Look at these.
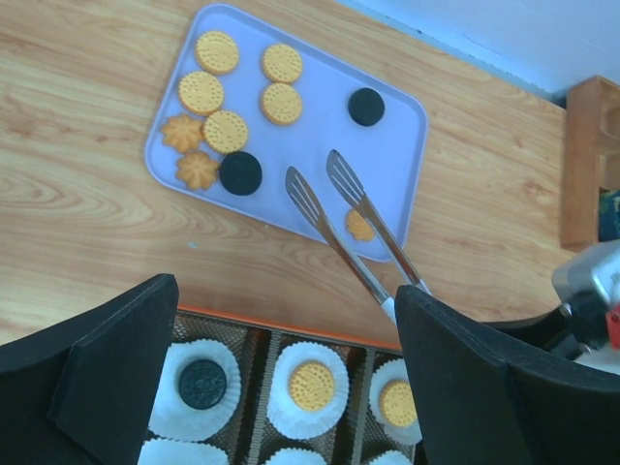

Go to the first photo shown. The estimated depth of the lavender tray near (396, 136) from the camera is 21.0 in.
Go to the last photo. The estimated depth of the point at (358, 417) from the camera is 16.4 in.
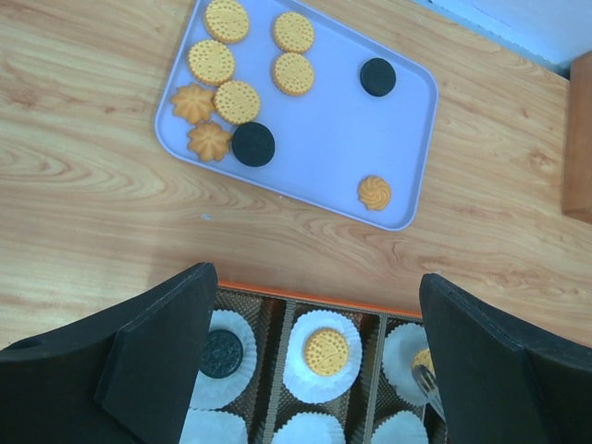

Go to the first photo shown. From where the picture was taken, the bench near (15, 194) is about 14.3 in away.
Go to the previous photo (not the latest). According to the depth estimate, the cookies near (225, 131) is 17.3 in from the camera.
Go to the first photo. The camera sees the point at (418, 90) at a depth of 22.2 in.
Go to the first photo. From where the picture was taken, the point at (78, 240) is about 14.9 in away.
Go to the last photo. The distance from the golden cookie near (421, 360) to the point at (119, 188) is 14.5 in.
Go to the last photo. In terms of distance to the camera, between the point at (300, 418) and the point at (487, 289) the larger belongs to the point at (487, 289).
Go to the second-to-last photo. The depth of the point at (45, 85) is 15.2 in.
